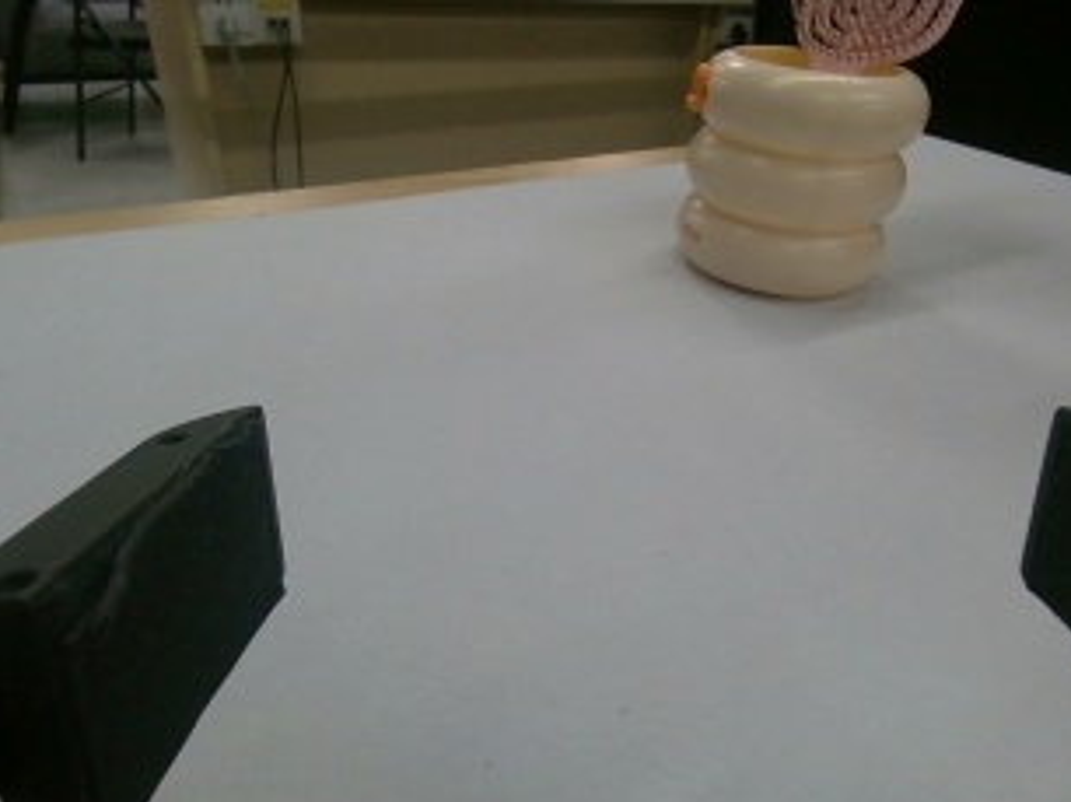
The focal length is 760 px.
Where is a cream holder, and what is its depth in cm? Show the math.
Pixel: (810, 131)
Endpoints: (776, 291), (815, 71)
Size in the image = sqrt((815 - 776)^2 + (291 - 71)^2) = 223 px
Actual size ≈ 9.4 cm
Distance from the camera = focal length * actual size / size in the image = 760 * 9.4 / 223 = 32.0 cm
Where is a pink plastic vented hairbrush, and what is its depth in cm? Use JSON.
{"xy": [855, 33], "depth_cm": 32.2}
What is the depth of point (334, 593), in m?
0.193
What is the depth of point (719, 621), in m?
0.194
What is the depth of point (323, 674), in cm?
17.3
